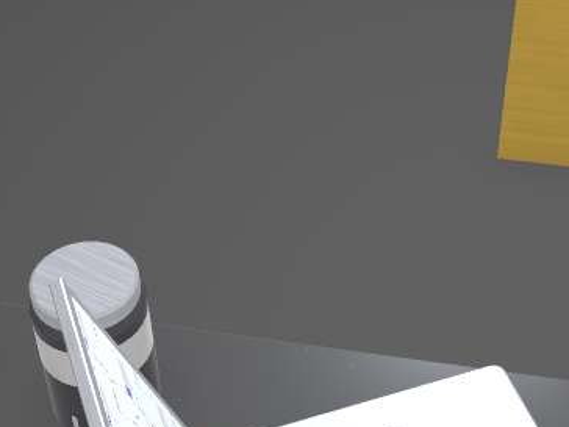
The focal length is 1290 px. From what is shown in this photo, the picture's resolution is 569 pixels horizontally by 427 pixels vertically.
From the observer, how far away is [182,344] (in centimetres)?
93.2

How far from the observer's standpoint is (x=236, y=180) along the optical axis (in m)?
2.001

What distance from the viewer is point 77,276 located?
31.91 inches

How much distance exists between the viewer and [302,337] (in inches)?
69.65

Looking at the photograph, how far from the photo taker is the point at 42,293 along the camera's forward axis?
801 millimetres

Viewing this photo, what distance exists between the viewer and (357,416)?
0.867 m

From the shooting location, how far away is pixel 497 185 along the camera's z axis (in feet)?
6.491

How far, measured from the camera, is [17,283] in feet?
6.087

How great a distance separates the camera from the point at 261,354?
0.924 metres
